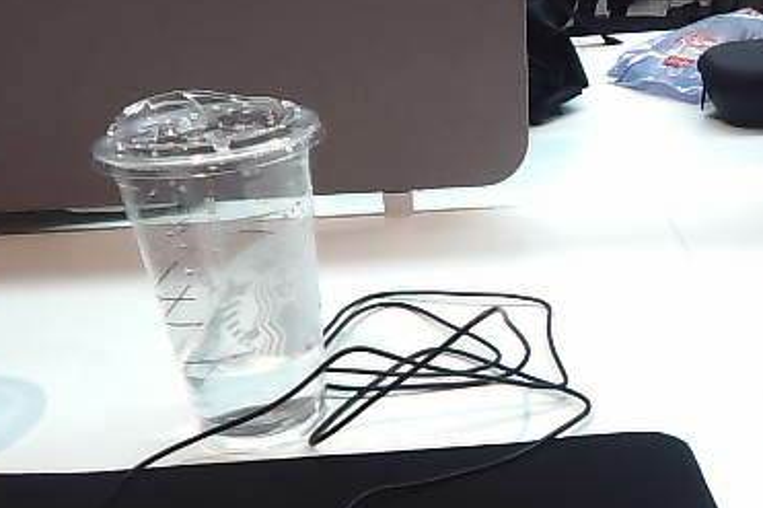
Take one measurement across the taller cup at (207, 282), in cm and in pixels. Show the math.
Actual size ≈ 15.5 cm
Opposite edges: (206, 91), (209, 426)
Size in the image = √((209 − 206)² + (426 − 91)²) = 335 px
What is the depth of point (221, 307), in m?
0.406
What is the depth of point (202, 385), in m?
0.436
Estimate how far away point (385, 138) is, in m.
0.688
